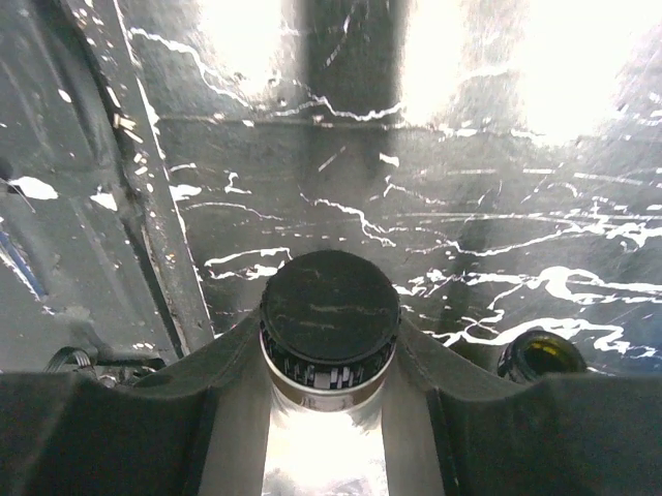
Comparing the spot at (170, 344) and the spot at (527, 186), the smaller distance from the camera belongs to the spot at (527, 186).
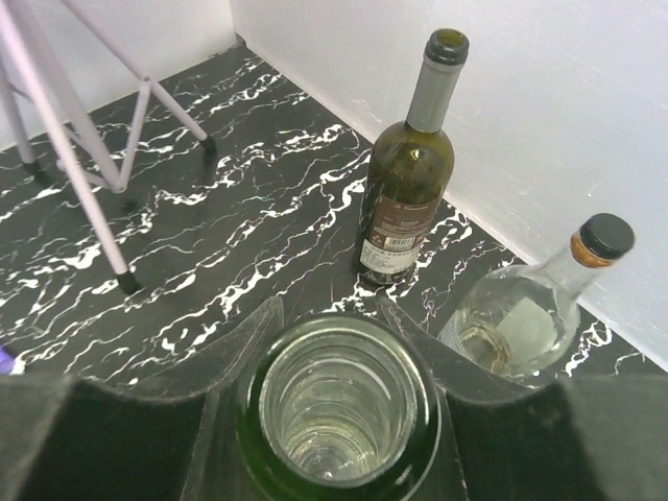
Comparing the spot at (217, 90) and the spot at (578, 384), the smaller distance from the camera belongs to the spot at (578, 384).
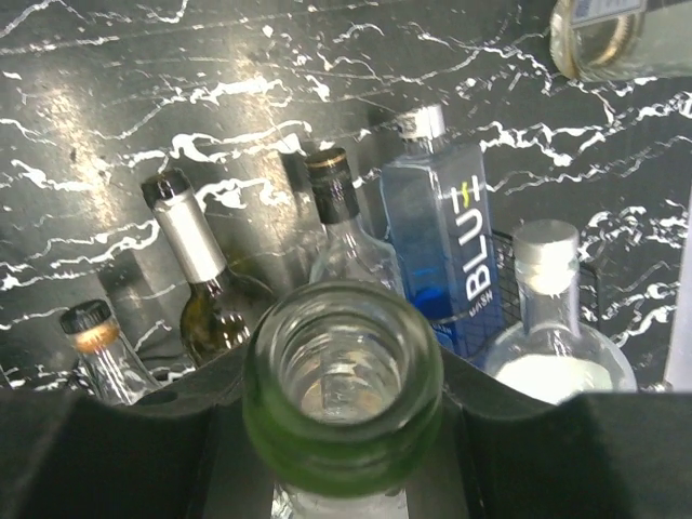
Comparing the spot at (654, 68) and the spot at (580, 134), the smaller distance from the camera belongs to the spot at (654, 68).
